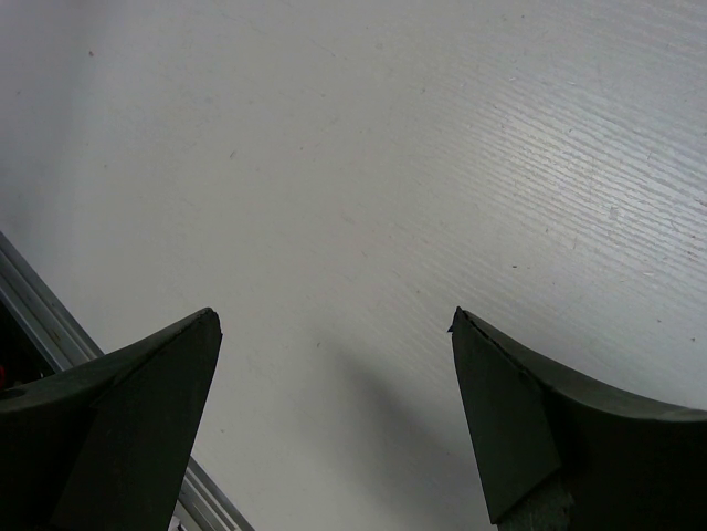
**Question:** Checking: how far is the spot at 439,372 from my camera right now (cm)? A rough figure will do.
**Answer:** 23

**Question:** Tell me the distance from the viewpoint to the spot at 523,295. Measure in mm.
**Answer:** 212

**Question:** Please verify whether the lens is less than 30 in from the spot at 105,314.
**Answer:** Yes

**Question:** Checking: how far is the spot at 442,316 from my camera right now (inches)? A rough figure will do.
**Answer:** 9

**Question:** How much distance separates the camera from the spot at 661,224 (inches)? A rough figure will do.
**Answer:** 7

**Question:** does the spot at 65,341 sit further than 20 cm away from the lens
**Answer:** Yes

